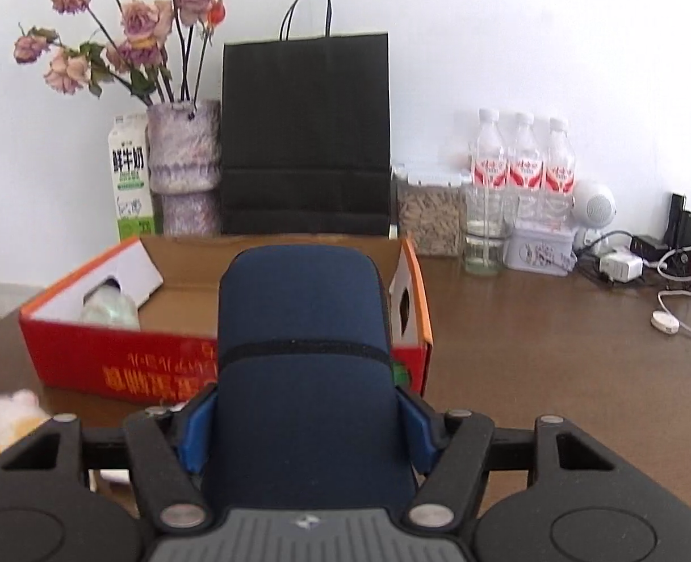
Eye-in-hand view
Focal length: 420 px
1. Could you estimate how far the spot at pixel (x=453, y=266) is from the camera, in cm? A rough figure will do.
about 60 cm
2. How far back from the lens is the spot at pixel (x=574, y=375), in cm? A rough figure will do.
about 34 cm
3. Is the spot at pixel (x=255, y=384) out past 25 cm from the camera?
no
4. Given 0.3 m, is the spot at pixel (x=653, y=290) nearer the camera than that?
no
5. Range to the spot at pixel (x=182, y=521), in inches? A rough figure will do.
about 2 in
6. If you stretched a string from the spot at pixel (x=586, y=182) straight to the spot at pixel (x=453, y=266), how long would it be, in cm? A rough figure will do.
about 30 cm
